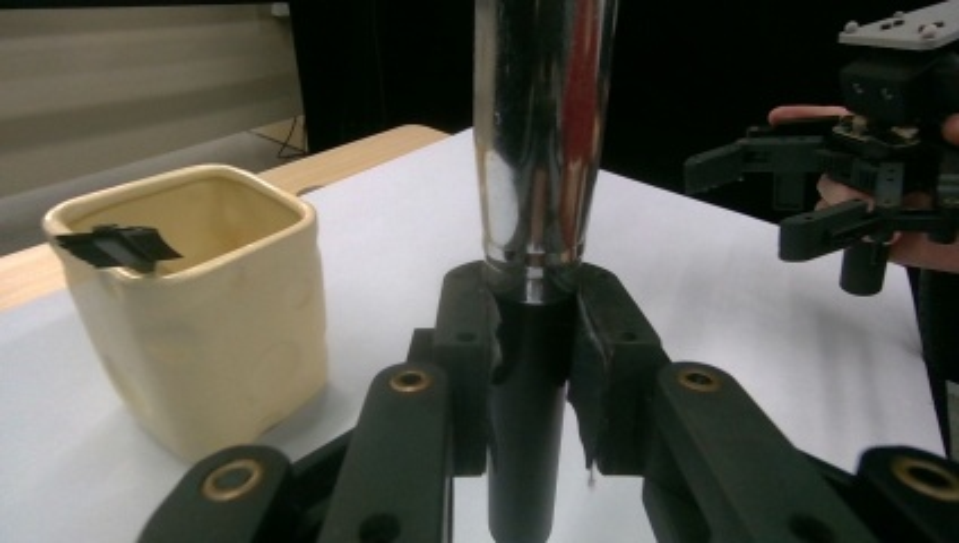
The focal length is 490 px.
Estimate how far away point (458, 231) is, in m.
0.428
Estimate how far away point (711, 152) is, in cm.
32.8
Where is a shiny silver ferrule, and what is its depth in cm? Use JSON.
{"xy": [543, 39], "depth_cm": 6.8}
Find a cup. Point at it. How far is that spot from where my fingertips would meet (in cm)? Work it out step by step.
Where the fingertips would meet: at (522, 304), depth ≈ 11.4 cm
Cup: at (204, 326), depth ≈ 17.9 cm
Ahead = object depth − fingertip depth = 17.9 − 11.4 = 6.5 cm
Right of the fingertips ≈ -11.1 cm
Down from the fingertips ≈ 1.3 cm
Straight-line distance = √(ahead² + right² + down²) = √(6.5² + (-11.1)² + 1.3²) = 12.9 cm
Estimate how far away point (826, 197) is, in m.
0.305
